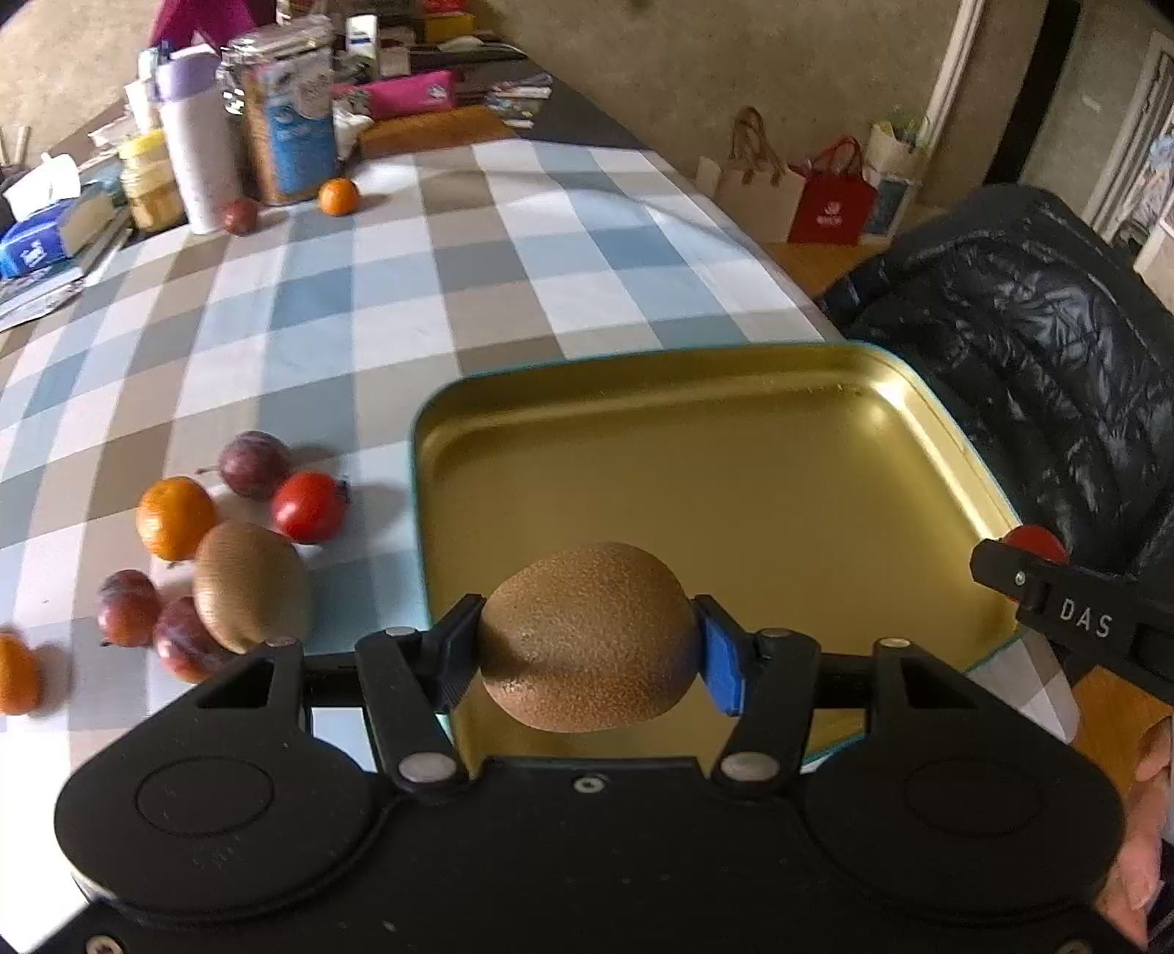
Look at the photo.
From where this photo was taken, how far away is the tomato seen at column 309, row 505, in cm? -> 22.1cm
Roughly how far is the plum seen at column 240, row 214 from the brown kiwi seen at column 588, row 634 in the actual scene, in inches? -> 19.9in
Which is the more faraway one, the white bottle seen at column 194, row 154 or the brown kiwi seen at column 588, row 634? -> the white bottle
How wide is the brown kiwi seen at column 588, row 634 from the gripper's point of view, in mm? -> 52mm
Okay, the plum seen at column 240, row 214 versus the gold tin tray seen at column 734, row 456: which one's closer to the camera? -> the gold tin tray
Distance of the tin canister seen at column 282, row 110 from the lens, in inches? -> 14.0in
